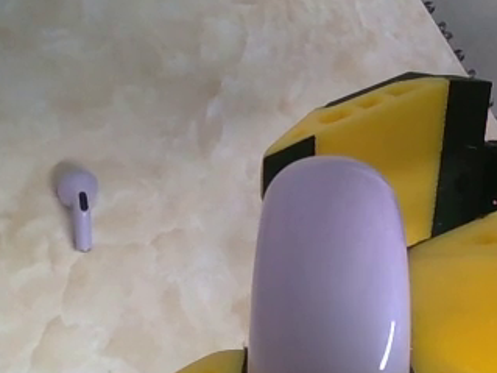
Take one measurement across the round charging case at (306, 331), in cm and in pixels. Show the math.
Real size ≈ 1.9 cm
Opposite edges: (250, 331), (410, 331)
Size in pixels = 410 − 250 = 160 px
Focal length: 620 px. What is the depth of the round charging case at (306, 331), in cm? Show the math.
Distance from the camera = focal length × real size ÷ size in pixels = 620 × 1.9 ÷ 160 = 7.4 cm
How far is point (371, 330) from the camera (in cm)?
7.1
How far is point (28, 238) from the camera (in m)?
0.23
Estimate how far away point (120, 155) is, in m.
0.28
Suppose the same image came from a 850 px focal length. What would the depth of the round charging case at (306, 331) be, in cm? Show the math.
Distance from the camera = focal length × real size ÷ size in pixels = 850 × 1.9 ÷ 160 = 10.1 cm
